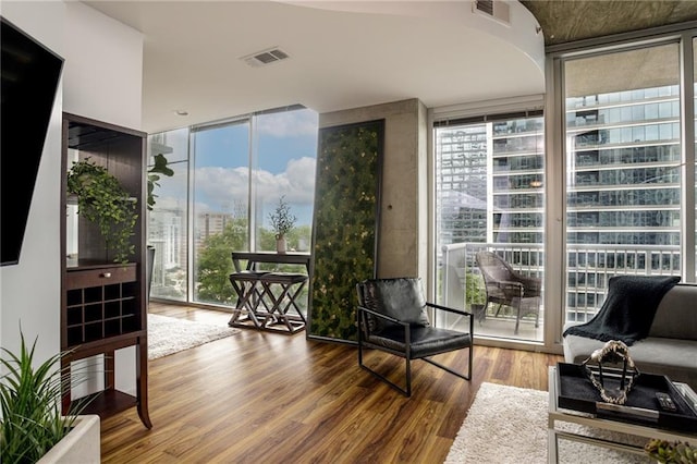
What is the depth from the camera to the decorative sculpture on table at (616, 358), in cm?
194.4
